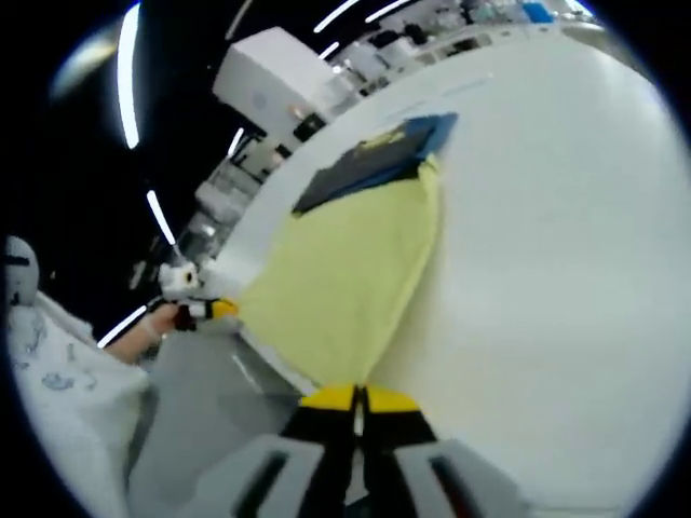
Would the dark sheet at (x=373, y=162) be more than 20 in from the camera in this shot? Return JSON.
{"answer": false}
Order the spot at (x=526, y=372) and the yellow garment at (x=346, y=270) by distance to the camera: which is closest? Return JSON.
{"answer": "spot at (x=526, y=372)"}
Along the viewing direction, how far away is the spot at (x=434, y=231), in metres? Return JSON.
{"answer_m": 0.184}
